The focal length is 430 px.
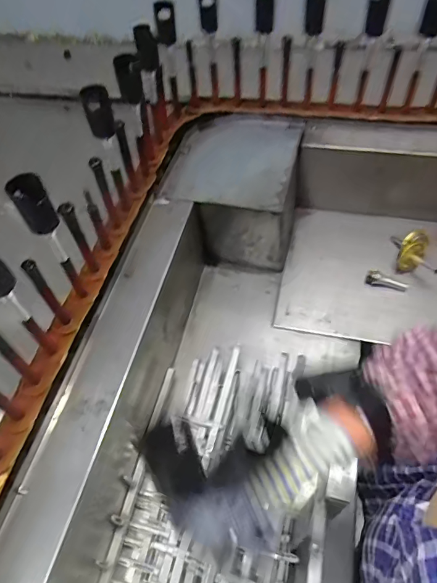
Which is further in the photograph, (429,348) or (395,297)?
(395,297)

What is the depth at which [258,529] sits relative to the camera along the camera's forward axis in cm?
33.9

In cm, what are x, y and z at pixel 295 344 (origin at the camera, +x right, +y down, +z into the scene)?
(15.2, 10.3, 83.3)

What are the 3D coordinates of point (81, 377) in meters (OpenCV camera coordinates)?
(-0.196, 0.123, 0.610)

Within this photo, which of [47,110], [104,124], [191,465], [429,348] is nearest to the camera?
[191,465]

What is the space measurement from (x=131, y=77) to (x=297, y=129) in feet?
1.381

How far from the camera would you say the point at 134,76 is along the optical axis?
675 millimetres

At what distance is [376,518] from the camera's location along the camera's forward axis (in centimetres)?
57.9

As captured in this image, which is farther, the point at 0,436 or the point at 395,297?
the point at 395,297

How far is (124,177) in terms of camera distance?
743 millimetres

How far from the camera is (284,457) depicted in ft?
1.113

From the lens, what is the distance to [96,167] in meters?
0.663

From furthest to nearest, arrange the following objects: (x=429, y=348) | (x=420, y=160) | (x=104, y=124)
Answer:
(x=420, y=160)
(x=104, y=124)
(x=429, y=348)

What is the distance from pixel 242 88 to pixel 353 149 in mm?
273

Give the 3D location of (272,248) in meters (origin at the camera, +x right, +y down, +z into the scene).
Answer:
(0.111, -0.088, 0.874)

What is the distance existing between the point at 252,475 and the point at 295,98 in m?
0.840

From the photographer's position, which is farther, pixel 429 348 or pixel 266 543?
pixel 429 348

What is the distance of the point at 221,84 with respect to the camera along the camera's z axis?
3.055 feet

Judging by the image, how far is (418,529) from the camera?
285 millimetres

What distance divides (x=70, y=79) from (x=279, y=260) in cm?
81.4

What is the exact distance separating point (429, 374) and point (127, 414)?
0.518m

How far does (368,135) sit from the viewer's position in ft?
3.075

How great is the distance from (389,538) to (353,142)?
0.768 m
